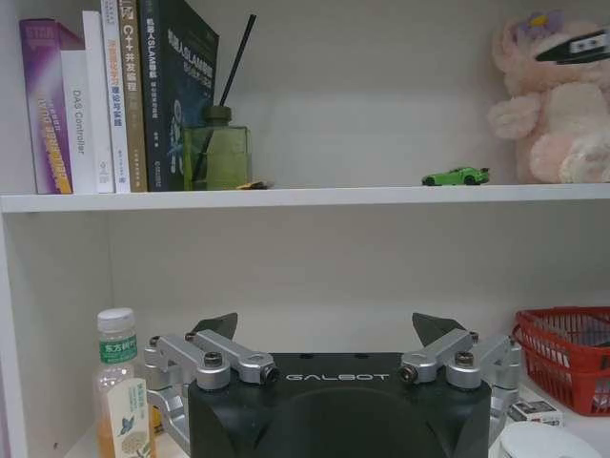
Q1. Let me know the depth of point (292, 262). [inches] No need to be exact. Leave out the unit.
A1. 26

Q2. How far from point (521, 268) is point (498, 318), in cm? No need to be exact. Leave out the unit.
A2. 10

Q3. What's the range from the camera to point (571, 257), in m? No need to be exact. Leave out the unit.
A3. 0.70

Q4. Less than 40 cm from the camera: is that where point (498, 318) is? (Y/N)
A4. N

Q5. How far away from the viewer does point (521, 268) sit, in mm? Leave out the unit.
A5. 699

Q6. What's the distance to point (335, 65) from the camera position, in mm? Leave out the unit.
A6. 636

